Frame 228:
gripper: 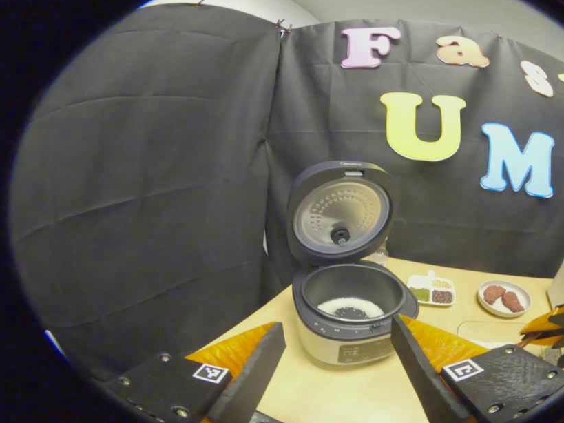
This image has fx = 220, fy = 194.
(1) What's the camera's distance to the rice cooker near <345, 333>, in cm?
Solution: 31.1cm from the camera.
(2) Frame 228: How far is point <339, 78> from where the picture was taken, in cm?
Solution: It's about 84.9cm away.
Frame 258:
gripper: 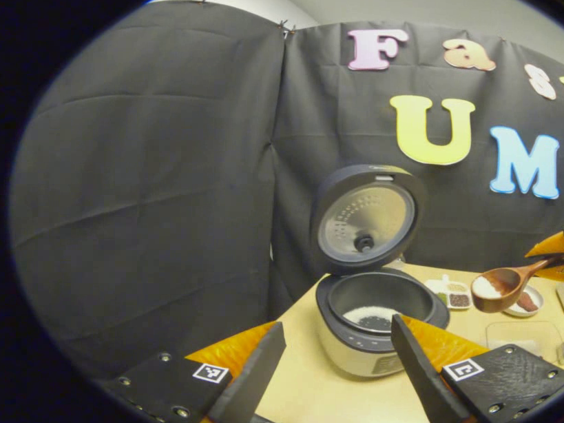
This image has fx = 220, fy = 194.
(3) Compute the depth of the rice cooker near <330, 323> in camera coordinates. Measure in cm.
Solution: Looks like 34.6cm.
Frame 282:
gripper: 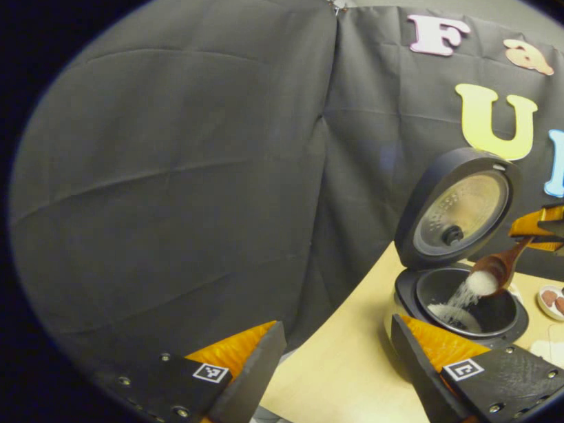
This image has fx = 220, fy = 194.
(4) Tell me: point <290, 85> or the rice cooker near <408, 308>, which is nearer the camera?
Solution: The rice cooker near <408, 308>, by the look of it.
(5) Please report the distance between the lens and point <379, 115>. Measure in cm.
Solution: Depth: 75.8cm.
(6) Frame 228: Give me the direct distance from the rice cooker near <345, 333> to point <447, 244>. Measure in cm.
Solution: Close to 73.7cm.
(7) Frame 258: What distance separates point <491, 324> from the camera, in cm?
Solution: 32.8cm from the camera.
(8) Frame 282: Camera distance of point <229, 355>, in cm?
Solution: Approximately 9.4cm.
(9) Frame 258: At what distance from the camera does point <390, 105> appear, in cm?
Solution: About 76.1cm from the camera.
